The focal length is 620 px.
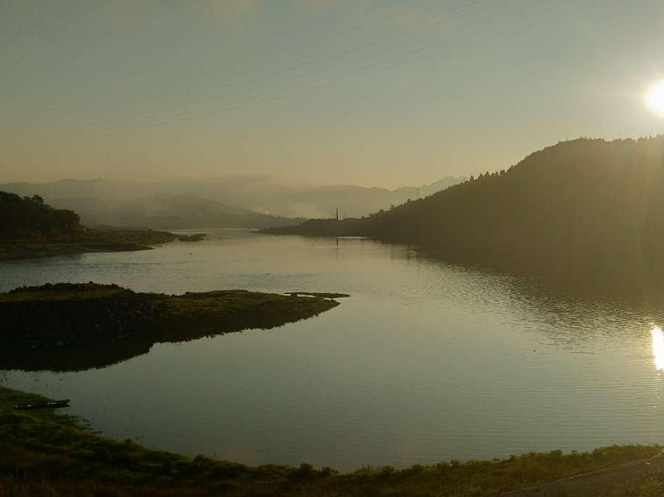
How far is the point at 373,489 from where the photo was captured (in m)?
19.0

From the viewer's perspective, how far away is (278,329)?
57.1 meters

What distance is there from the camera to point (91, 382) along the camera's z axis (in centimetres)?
3809

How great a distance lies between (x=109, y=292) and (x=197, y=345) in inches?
541

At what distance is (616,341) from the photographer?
1896 inches

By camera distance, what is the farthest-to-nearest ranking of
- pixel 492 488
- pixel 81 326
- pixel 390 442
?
pixel 81 326 > pixel 390 442 > pixel 492 488

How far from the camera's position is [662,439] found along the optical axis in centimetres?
2569

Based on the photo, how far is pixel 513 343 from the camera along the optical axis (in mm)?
47844

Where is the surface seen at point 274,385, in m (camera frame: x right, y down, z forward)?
(-3.34, 7.98, 35.83)

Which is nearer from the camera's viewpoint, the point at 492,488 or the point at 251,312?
the point at 492,488

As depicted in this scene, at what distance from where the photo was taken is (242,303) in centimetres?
6436

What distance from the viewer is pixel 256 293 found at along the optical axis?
235ft

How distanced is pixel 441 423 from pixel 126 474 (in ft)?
46.5

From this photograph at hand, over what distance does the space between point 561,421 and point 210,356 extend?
25614 millimetres

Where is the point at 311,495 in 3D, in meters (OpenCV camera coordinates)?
(-0.63, 7.44, 18.45)

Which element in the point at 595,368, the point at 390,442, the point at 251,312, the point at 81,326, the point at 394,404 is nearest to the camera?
the point at 390,442

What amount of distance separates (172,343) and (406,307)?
28.1 metres

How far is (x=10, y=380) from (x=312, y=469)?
25559 mm

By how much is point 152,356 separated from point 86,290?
17.9 metres

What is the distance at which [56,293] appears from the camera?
193ft

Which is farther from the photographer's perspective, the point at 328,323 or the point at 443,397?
the point at 328,323

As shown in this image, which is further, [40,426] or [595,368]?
[595,368]

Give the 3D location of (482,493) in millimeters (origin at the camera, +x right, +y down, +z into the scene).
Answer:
(4249, 6941, 17324)
